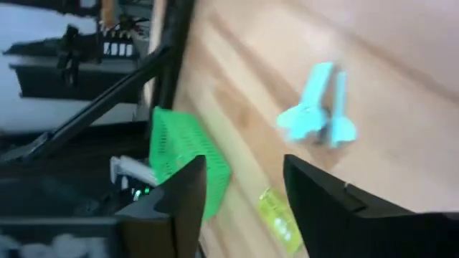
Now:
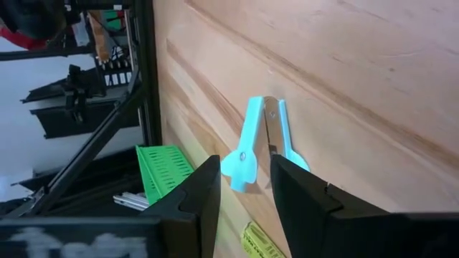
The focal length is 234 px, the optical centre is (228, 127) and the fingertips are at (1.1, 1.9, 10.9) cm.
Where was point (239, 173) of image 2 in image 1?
[301, 125]
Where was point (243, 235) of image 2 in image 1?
[263, 197]
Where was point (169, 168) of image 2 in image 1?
[184, 134]
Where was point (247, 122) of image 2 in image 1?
[313, 84]
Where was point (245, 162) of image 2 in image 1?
[309, 115]
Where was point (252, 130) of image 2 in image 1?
[317, 89]
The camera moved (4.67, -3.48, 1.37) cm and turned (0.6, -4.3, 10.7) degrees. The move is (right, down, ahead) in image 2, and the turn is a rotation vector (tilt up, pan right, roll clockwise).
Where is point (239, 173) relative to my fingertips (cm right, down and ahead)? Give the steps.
In image 1: (301, 125)
Lens distortion: small
Corrected for the turn = (301, 125) rotated by (-0.6, 4.3, -10.7) degrees = (319, 112)
Shift in x = 319 - 239 = 80 px
Pixels from centre = 319 - 228 = 91 px
Depth = (focal length · move right - pixels from centre · move ahead) / shift = (234 · 4.67 - 91 · 1.37) / 80 = (1092.78 - 124.67) / 80 = 968.11 / 80 = 12.1 cm
Right of the camera = (x - centre x) · depth / focal length = (239 - 228) · 12.1 / 234 = 0.6 cm
Down from the camera = (y - centre y) · depth / focal length = (173 - 127) · 12.1 / 234 = 2.4 cm
From the fingertips = (right, down, depth) - fingertips = (0.6, 2.4, 12.1) - (1.1, 1.9, 10.9) = (-0.5, 0.5, 1.2) cm
Between the fingers? maybe
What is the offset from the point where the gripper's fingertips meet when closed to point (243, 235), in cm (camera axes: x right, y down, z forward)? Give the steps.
In image 1: (263, 197)
Lens distortion: small
Corrected for the turn = (263, 197) rotated by (-0.6, 4.3, -10.7) degrees = (294, 191)
Shift in x = 294 - 243 = 51 px
Pixels from centre = 294 - 228 = 66 px
Depth = (focal length · move right - pixels from centre · move ahead) / shift = (234 · 4.67 - 66 · 1.37) / 51 = (1092.78 - 90.42) / 51 = 1002.36 / 51 = 19.7 cm
Right of the camera = (x - centre x) · depth / focal length = (243 - 228) · 19.7 / 234 = 1.3 cm
Down from the camera = (y - centre y) · depth / focal length = (235 - 127) · 19.7 / 234 = 9.1 cm
From the fingertips = (right, down, depth) - fingertips = (1.3, 9.1, 19.7) - (1.1, 1.9, 10.9) = (0.2, 7.2, 8.8) cm
Between the fingers? no
